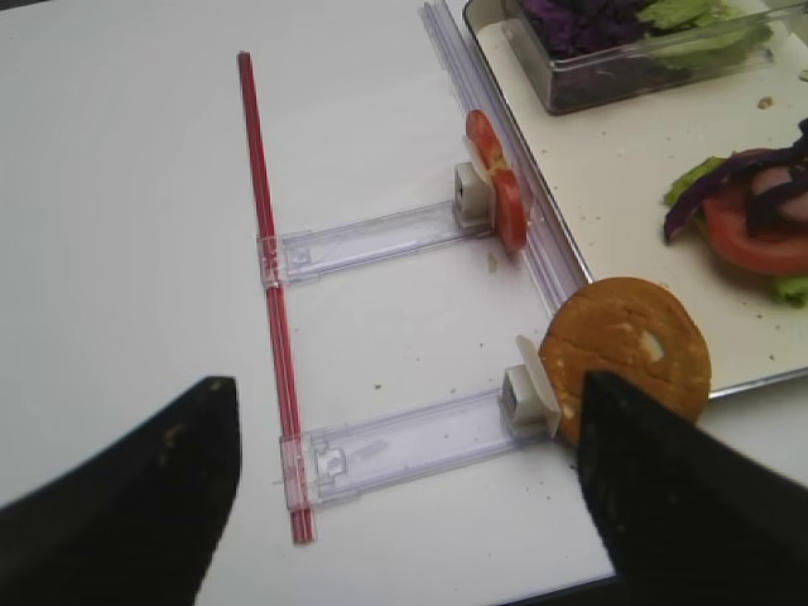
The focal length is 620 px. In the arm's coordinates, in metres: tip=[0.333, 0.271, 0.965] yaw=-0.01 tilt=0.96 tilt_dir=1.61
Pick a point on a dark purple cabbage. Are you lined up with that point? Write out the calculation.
Dark purple cabbage: pixel (745, 164)
Going straight down, the gripper lands at: (433, 574)
Error right in the image: about 0.188 m
Error up in the image: about 0.207 m
Image right, in the arm's axes = (cos(yaw), sin(yaw)) = (cos(-0.01), sin(-0.01)) = (1.000, -0.010)
Image up, in the arm's axes = (-sin(yaw), cos(yaw)) = (0.010, 1.000)
Move = error right * image right + error up * image up = 0.188 * (1.000, -0.010) + 0.207 * (0.010, 1.000) = (0.190, 0.205) m
Target = tip + move = (0.333, 0.271) + (0.190, 0.205) = (0.523, 0.476) m
Length of the move = sqrt(0.190^2 + 0.205^2) = 0.280 m
Lined up (within 0.02 m)? 0.280 >= 0.02, so no
